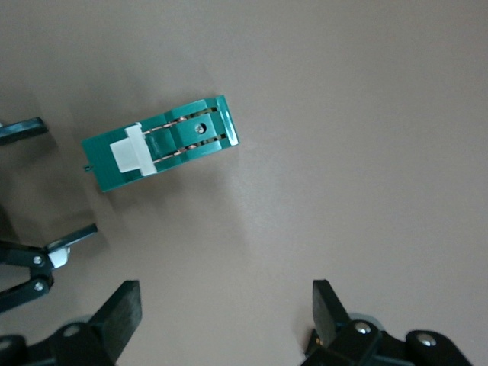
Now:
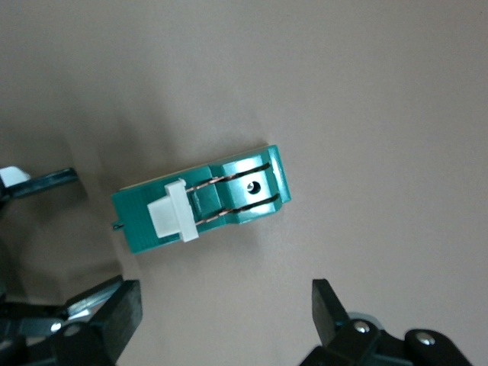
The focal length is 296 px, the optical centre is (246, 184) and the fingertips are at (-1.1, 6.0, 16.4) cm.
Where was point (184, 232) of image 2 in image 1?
[143, 168]
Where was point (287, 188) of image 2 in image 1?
[235, 133]
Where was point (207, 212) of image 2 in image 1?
[164, 153]
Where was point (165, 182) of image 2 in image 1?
[125, 127]
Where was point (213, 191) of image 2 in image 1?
[168, 134]
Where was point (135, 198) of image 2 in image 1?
[101, 142]
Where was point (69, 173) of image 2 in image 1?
[36, 122]
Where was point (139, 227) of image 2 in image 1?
[105, 166]
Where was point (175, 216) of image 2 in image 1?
[134, 154]
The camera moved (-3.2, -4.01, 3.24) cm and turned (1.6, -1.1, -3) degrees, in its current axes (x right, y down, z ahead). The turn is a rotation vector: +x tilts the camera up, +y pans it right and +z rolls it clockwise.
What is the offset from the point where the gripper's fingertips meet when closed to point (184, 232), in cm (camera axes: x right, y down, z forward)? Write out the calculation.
Same point in image 1: (143, 168)
Lens distortion: small
Without the rotation = (143, 168) rotated by (-1.6, 1.1, 3) degrees = (150, 171)
Disparity in y = 171 - 232 = -61 px
Pixels from centre = 171 - 184 = -13 px
Depth = (focal length × move down - pixels from centre × move ahead) / disparity = (296 × (-4.01) - (-13) × 3.24) / (-61) = (-1186.96 - (-42.12)) / (-61) = -1144.84 / (-61) = 18.8 cm
Right of the camera = (x - centre x) × depth / focal length = (184 - 246) × 18.8 / 296 = -3.9 cm
Down from the camera = (y - centre y) × depth / focal length = (232 - 184) × 18.8 / 296 = 3.0 cm
Offset = (right, down, depth) - fingertips = (-3.9, 3.0, 18.8) - (-1.1, 6.0, 16.4) = (-2.8, -3.0, 2.4) cm
Would closing now pinch that exact spot? no
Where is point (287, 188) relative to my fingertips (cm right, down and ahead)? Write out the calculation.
Same point in image 1: (235, 133)
Lens distortion: small
Without the rotation = (235, 133) rotated by (-1.6, 1.1, 3) degrees = (243, 141)
Disparity in y = 141 - 188 = -47 px
Pixels from centre = 141 - 184 = -43 px
Depth = (focal length × move down - pixels from centre × move ahead) / disparity = (296 × (-4.01) - (-43) × 3.24) / (-47) = (-1186.96 - (-139.32)) / (-47) = -1047.64 / (-47) = 22.3 cm
Right of the camera = (x - centre x) × depth / focal length = (287 - 246) × 22.3 / 296 = 3.1 cm
Down from the camera = (y - centre y) × depth / focal length = (188 - 184) × 22.3 / 296 = 0.3 cm
Offset = (right, down, depth) - fingertips = (3.1, 0.3, 22.3) - (-1.1, 6.0, 16.4) = (4.2, -5.7, 5.9) cm
Would closing now pinch that exact spot? no
